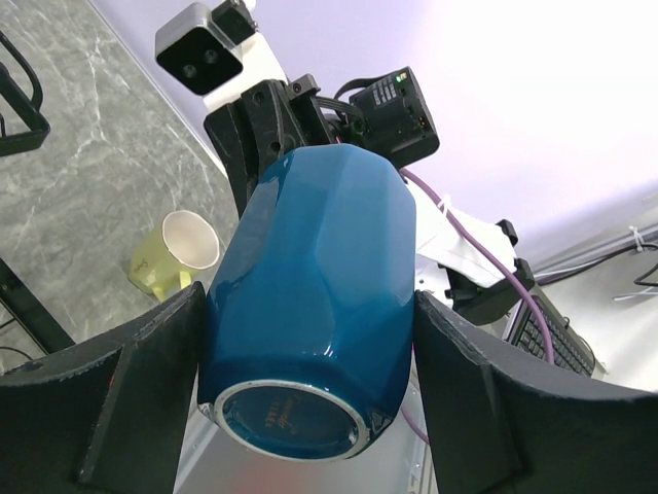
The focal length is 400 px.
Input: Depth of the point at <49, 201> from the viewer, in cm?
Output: around 50.3 centimeters
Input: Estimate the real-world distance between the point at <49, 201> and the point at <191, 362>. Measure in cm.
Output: around 49.7 centimeters
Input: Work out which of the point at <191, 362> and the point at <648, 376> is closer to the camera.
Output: the point at <191, 362>
